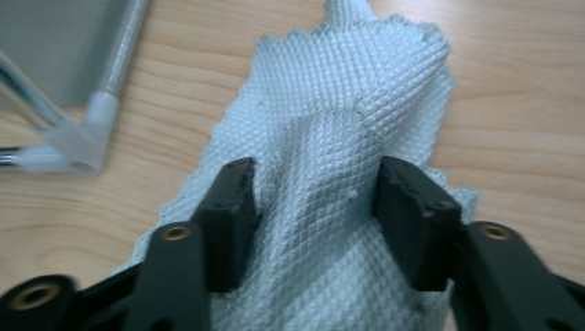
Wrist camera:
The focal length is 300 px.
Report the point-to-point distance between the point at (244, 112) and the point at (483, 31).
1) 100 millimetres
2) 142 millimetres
2

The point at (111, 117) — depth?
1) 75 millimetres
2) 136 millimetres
2

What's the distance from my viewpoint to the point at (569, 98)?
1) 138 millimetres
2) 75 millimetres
1

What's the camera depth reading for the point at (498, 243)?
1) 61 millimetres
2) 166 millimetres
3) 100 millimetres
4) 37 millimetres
1

